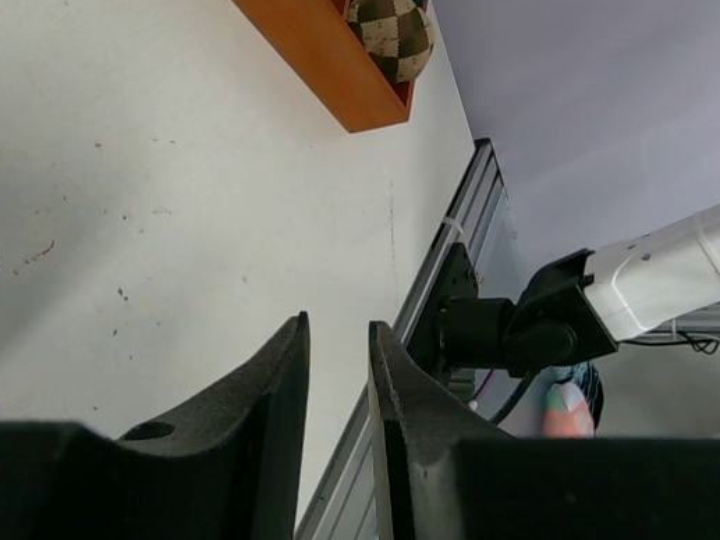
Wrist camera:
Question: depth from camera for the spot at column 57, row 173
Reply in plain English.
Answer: Maybe 21.0 cm.

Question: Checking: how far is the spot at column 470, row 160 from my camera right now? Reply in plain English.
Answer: About 65.1 cm.

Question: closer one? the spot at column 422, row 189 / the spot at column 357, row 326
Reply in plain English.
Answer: That's the spot at column 357, row 326.

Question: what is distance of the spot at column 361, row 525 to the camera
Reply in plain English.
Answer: Roughly 3.0 cm.

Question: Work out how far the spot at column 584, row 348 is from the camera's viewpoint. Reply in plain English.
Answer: I'd estimate 40.8 cm.

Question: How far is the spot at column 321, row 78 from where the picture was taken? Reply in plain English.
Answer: Approximately 34.8 cm.

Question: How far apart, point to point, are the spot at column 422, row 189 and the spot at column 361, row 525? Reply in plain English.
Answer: Close to 48.4 cm.

